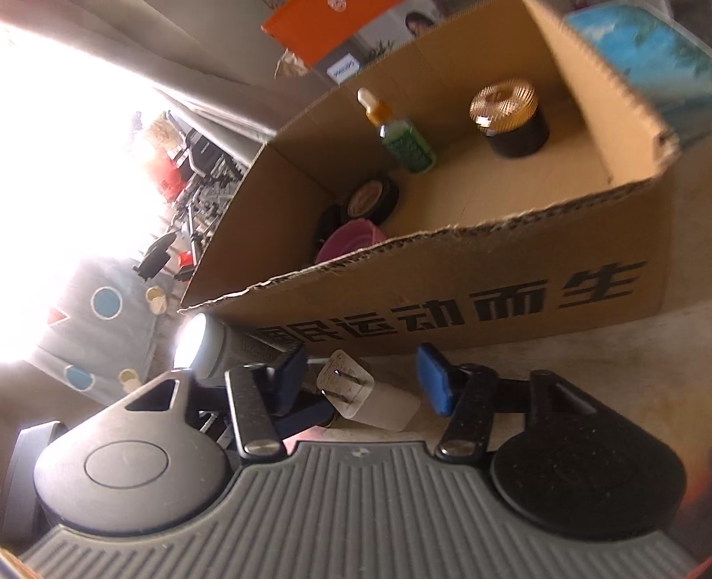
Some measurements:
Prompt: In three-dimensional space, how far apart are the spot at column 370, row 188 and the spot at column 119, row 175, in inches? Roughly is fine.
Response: 95 in or so.

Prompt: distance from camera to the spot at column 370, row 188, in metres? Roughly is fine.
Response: The spot at column 370, row 188 sits about 0.35 m away.

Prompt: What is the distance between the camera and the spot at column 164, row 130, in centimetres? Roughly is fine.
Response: Approximately 205 cm.

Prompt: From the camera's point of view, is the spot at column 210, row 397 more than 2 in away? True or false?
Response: True.

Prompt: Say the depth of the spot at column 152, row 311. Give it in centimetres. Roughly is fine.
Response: It's about 200 cm away.

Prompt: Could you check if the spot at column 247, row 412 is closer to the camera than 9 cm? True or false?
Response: True.

